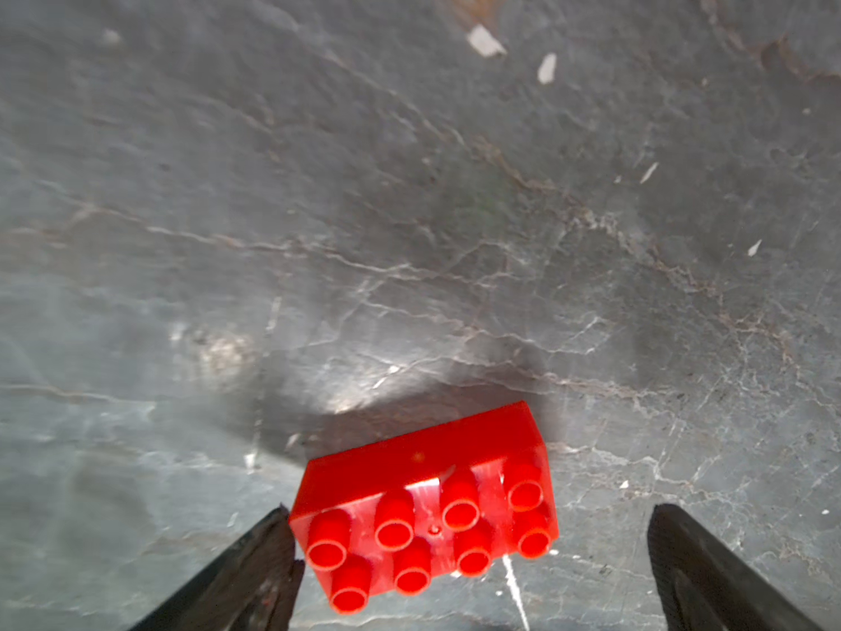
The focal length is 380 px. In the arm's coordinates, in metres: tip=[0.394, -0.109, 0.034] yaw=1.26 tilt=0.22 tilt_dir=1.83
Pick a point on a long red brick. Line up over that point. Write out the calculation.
Long red brick: pixel (425, 507)
Spot straight below the gripper: (477, 537)
Offset right in the picture ≈ -0.012 m
Offset up in the picture ≈ 0.009 m
Picture right, in the arm's axes = (cos(yaw), sin(yaw)) = (cos(1.26), sin(1.26)) = (0.306, 0.952)
Picture up, in the arm's axes = (-sin(yaw), cos(yaw)) = (-0.952, 0.306)
Move = offset right × picture right + offset up × picture up = -0.012 × (0.306, 0.952) + 0.009 × (-0.952, 0.306) = (-0.012, -0.009) m
Target = tip + move = (0.394, -0.109) + (-0.012, -0.009) = (0.382, -0.118) m
Length of the move = √((-0.012)² + (-0.009)²) = 0.015 m
Lined up to begin with (within 0.02 m)? 0.015 < 0.02, so yes
